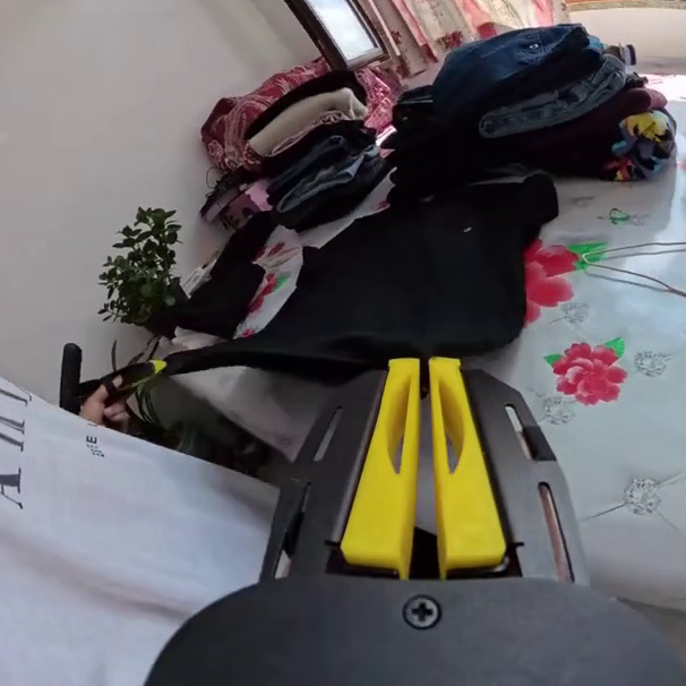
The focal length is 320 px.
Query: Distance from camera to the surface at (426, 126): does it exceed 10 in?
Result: Yes.
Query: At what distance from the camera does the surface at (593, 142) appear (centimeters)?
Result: Estimated at 40.6 cm.
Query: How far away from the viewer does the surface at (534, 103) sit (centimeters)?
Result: 43.9 cm, roughly.
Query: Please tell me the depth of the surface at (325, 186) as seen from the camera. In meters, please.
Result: 0.928 m.
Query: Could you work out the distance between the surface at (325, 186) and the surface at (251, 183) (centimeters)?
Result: approx 67.7 cm
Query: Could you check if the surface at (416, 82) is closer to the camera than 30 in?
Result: No.
